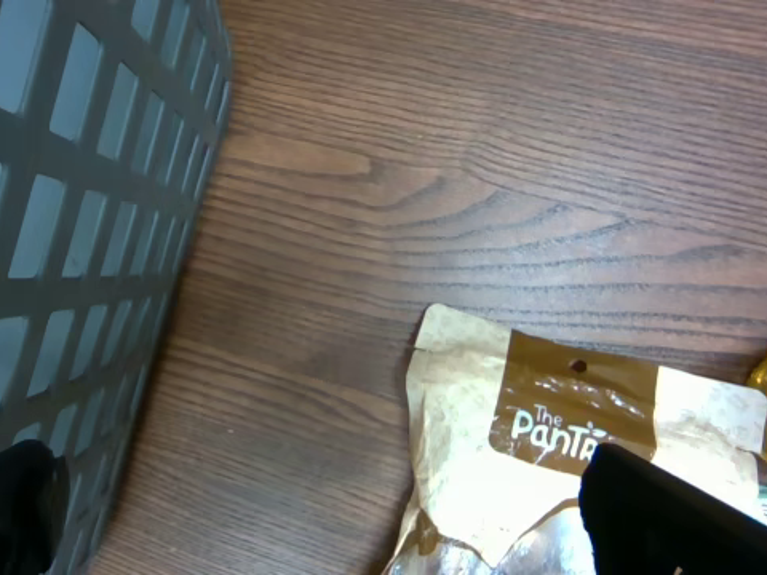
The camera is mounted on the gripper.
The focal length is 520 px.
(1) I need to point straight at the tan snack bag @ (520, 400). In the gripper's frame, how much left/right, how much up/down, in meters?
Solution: right 0.099 / down 0.080
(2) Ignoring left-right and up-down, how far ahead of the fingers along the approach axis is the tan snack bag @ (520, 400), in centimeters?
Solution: 12.2
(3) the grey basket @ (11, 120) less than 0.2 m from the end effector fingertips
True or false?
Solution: true
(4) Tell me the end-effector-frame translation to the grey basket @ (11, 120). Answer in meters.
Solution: left 0.064 / up 0.056 / forward 0.046
